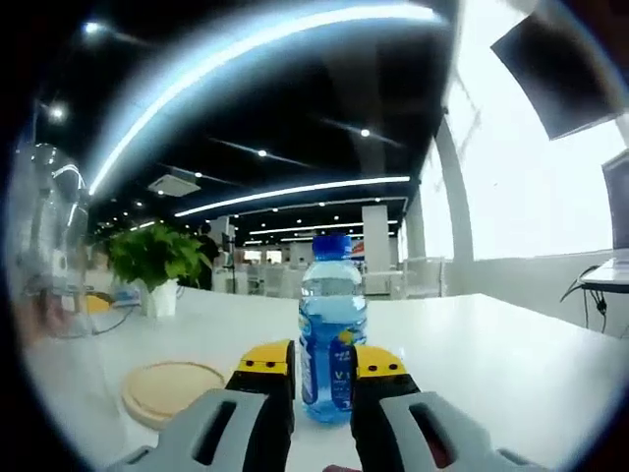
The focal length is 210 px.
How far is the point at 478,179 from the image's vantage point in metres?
1.447

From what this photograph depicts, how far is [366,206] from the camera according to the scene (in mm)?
5393

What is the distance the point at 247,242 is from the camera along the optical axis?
5209 millimetres

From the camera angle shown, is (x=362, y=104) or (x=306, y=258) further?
(x=306, y=258)

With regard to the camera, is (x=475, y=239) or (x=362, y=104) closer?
(x=475, y=239)

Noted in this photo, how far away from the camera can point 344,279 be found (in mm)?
184

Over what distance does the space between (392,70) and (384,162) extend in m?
1.975

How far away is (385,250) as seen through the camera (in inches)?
198.16

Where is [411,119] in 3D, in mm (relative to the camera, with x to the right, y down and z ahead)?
(1267, -1758, 2433)

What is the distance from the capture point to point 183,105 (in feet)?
5.752

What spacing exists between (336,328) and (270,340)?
1.128ft

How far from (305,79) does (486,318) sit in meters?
2.550

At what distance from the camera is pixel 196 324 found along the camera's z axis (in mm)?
499

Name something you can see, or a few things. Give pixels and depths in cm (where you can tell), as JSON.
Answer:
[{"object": "potted plant", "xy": [157, 261], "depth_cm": 45.7}, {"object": "round wooden board", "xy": [172, 390]}, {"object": "white table", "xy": [511, 364]}]

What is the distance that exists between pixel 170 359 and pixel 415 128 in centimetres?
346.6

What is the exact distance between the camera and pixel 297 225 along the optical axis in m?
5.363

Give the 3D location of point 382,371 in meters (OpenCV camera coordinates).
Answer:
(0.026, 0.056, 0.074)

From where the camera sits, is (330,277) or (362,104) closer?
(330,277)
